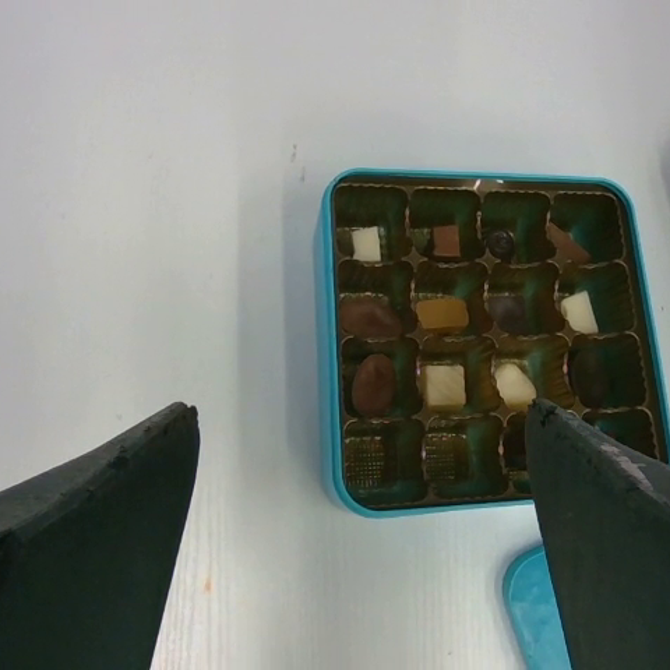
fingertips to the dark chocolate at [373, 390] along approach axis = 11.0 centimeters
